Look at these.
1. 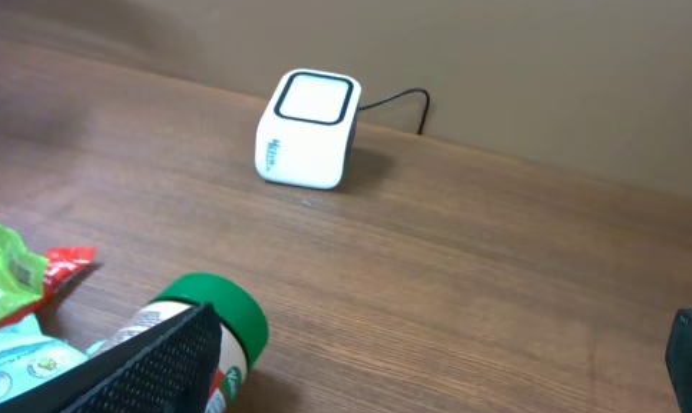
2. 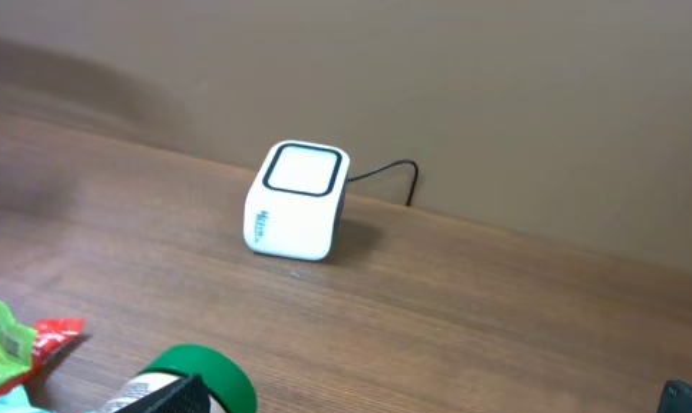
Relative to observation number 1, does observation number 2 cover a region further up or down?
up

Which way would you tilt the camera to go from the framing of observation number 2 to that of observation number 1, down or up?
down

